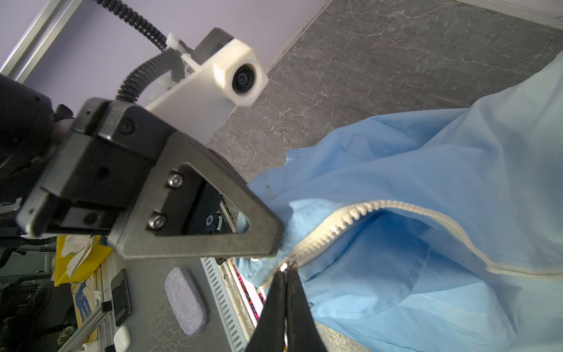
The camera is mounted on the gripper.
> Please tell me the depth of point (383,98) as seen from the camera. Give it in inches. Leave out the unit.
17.3
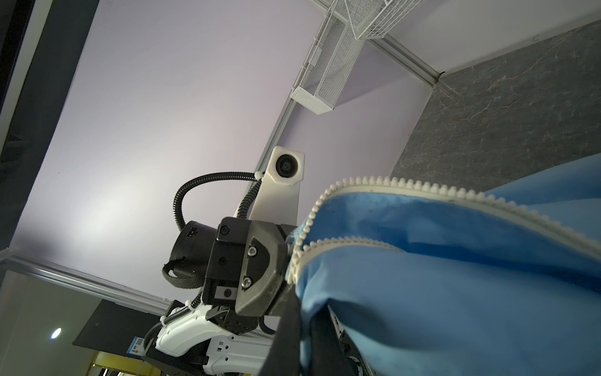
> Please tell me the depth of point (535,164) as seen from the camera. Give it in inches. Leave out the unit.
13.1
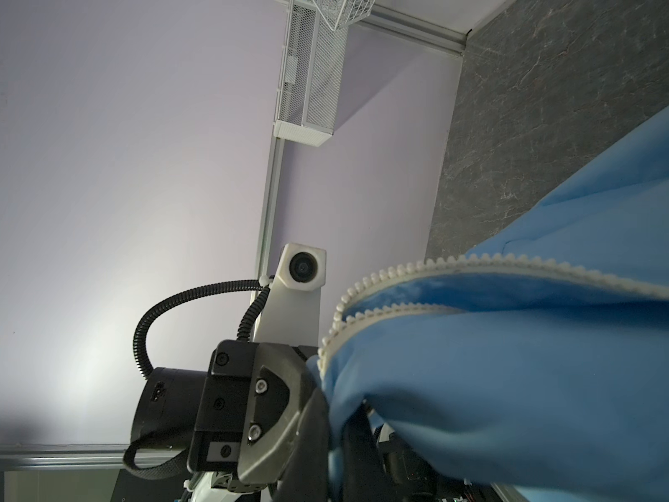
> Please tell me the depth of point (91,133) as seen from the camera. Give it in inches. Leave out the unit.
22.3
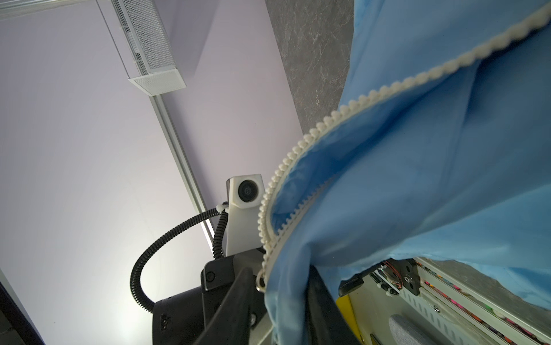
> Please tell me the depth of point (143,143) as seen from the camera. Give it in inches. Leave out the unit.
22.4
